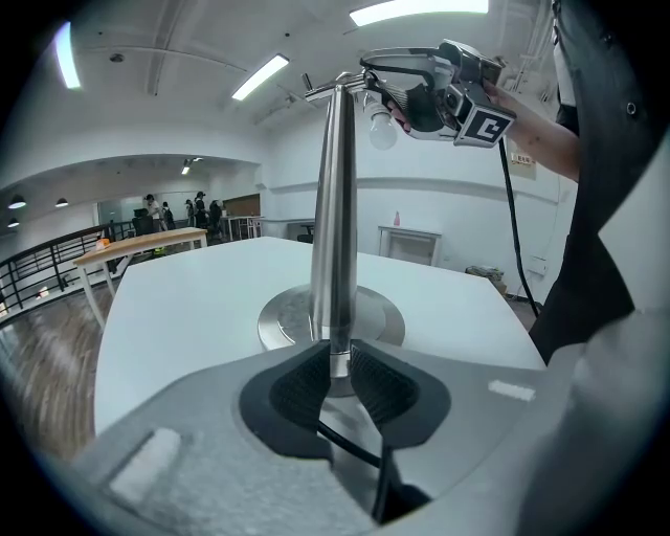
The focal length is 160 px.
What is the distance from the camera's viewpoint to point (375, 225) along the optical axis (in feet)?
8.452

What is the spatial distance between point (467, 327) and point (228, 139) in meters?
4.397

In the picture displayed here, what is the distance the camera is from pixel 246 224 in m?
4.160

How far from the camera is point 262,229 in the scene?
13.394 ft

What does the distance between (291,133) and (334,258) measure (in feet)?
13.254

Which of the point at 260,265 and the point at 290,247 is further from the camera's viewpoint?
the point at 290,247

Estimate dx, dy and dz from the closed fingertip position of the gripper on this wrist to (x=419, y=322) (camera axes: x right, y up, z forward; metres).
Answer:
(0.108, -0.030, 0.089)

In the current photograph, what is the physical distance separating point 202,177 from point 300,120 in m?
4.810

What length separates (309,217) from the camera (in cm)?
326.8

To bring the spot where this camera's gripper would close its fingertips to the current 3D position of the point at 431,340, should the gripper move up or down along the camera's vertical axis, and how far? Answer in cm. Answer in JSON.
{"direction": "down", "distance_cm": 4.2}

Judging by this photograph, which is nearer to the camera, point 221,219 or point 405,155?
point 405,155

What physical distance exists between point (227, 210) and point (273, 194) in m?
2.850

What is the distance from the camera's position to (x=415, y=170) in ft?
6.266

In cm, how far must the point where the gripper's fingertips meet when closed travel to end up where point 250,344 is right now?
11.9

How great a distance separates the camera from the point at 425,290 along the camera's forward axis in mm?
286

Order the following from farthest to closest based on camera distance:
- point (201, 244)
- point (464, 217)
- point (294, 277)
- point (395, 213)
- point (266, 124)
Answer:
point (266, 124) → point (395, 213) → point (464, 217) → point (201, 244) → point (294, 277)

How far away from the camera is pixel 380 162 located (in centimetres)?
213.6

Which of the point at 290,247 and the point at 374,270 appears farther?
the point at 290,247

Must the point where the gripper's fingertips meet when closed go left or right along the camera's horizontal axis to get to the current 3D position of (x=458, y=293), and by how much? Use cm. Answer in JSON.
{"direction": "right", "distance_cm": 23.9}

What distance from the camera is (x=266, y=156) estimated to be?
10.951 feet

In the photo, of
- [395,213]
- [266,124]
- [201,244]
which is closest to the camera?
[201,244]

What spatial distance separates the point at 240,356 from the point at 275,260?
12.46 inches

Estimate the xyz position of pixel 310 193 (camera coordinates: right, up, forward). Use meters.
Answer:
(-0.542, 1.475, 3.104)

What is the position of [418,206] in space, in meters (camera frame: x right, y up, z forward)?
(1.211, 0.847, 2.113)

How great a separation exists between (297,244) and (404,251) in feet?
7.178

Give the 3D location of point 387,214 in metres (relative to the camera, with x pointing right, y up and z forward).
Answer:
(0.824, 0.799, 2.402)

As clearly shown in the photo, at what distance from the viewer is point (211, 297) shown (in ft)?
0.749
